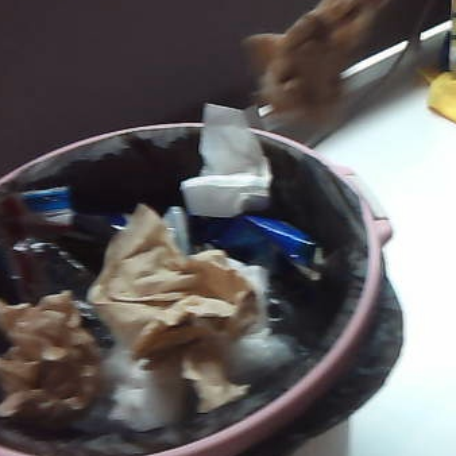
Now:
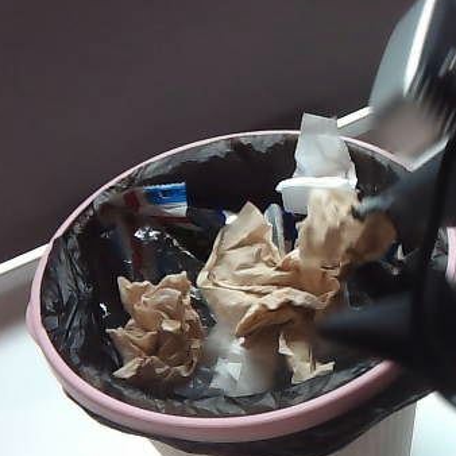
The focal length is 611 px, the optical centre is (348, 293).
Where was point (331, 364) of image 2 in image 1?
[245, 387]
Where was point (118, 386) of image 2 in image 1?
out of view
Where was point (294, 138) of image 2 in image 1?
[198, 131]
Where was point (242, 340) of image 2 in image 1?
[144, 362]
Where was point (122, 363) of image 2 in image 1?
[0, 399]
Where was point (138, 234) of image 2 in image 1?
[18, 246]
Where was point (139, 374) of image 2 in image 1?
[21, 411]
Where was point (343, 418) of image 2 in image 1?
[259, 447]
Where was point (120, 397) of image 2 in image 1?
out of view
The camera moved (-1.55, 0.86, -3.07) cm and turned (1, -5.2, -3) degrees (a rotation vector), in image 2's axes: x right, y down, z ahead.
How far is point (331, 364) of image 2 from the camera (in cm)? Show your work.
Same point in image 1: (245, 387)
Lens distortion: small
Without the rotation = (245, 387) rotated by (-1, 5.2, 3) degrees = (296, 393)
Disparity in x = 296 - 331 = -35 px
Pixels from centre = 296 - 348 = -52 px
Depth = (focal length * move right - pixels from centre * move ahead) / disparity = (611 * (-1.55) - (-52) * (-3.07)) / (-35) = (-947.05 - 159.64) / (-35) = -1106.69 / (-35) = 31.6 cm
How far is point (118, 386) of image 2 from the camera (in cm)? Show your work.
Same point in image 1: out of view, so can't triangulate
Depth: about 30.5 cm
